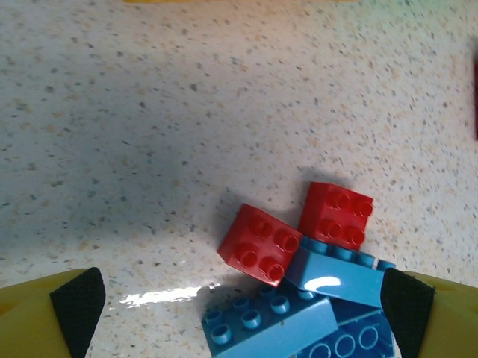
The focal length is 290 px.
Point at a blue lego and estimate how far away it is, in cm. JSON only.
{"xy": [324, 268], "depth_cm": 14.4}
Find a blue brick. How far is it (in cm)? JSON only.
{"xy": [366, 337], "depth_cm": 16.5}
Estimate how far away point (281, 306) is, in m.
0.142
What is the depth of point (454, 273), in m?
0.213
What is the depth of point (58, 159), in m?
0.136
